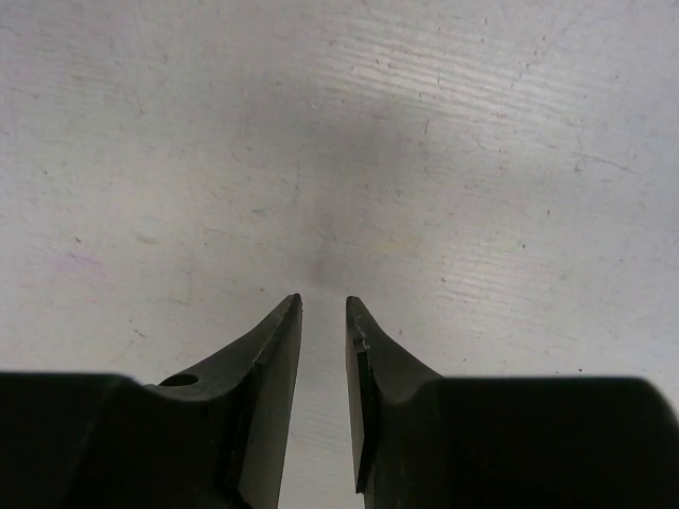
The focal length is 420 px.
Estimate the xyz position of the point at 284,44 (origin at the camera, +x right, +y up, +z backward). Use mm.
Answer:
(-22, 89, -168)

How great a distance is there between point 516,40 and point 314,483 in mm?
244

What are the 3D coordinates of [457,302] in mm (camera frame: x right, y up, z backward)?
(56, -20, -196)

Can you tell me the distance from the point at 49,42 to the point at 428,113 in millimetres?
166

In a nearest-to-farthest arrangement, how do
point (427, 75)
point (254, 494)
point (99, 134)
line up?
point (254, 494) → point (427, 75) → point (99, 134)

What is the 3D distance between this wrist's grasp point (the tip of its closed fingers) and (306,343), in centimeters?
6.7

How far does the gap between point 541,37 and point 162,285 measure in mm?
201

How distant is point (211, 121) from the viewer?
0.594 feet

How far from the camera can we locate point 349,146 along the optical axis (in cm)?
17.9

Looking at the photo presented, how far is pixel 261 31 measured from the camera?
0.551ft

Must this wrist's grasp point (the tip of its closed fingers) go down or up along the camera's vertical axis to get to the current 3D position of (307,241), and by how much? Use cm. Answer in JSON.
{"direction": "up", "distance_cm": 2.6}

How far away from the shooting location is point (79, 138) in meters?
0.190

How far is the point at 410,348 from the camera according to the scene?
0.206m

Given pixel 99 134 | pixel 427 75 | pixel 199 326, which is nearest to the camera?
pixel 427 75

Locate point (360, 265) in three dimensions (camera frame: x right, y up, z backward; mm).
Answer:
(10, -2, -195)

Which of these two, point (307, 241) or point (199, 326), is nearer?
point (307, 241)

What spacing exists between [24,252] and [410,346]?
0.665 ft

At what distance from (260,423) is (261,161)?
0.128 meters

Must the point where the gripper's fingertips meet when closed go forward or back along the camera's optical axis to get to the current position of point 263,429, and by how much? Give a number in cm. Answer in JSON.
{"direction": "back", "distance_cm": 6.1}

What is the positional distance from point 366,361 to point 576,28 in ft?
0.503

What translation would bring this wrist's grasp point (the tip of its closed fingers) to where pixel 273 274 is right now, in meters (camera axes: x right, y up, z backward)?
(-0.026, 0.010, -0.052)

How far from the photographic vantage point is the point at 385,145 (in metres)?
0.177

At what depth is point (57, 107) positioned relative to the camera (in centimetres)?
18.6

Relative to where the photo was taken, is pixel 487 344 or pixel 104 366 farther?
pixel 104 366

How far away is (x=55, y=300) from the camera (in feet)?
0.719

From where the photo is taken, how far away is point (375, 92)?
0.171 metres

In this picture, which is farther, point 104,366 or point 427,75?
point 104,366
